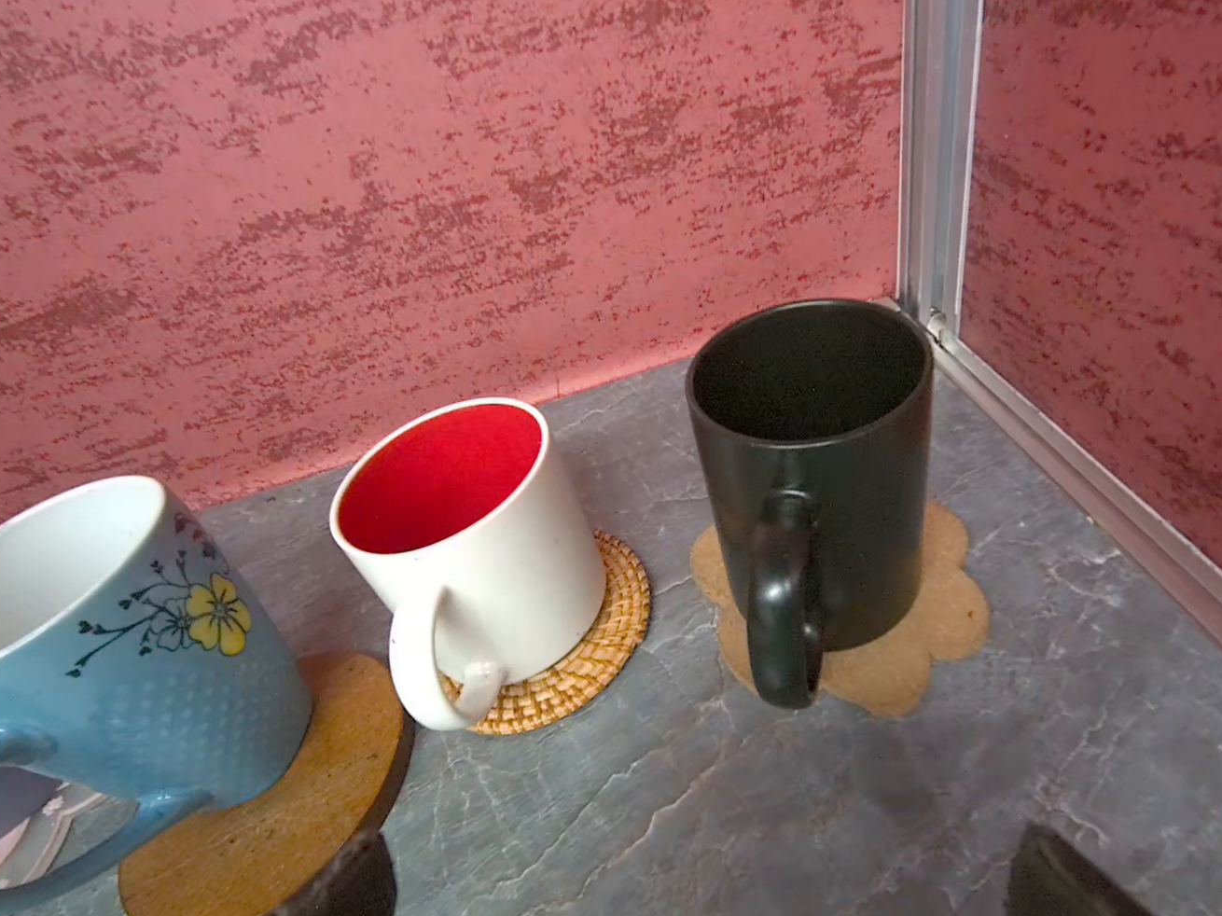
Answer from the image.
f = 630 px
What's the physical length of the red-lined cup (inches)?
Maybe 4.4in.
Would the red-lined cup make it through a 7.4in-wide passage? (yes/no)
yes
